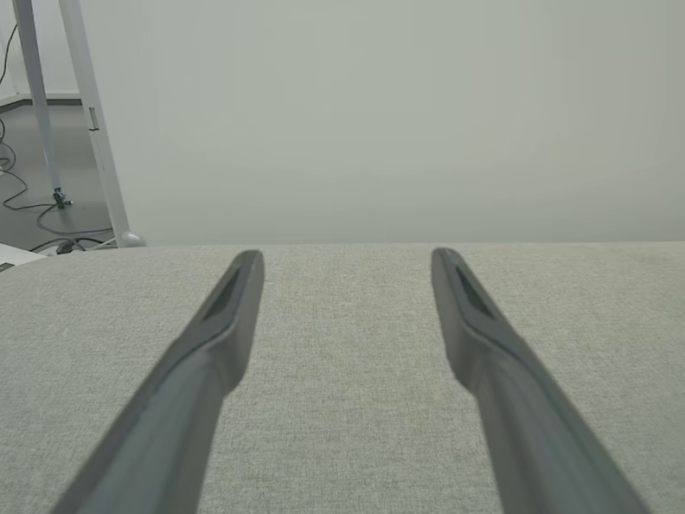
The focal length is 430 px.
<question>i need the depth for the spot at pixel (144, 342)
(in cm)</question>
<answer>~29.2 cm</answer>
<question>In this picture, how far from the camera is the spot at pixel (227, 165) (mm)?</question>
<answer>~601 mm</answer>
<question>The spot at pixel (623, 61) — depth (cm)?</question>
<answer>~52.5 cm</answer>
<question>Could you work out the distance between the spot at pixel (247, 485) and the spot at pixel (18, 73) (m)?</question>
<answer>~2.815 m</answer>
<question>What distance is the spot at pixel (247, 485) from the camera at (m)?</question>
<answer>~0.210 m</answer>
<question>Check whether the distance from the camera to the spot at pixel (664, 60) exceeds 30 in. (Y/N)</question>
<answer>N</answer>
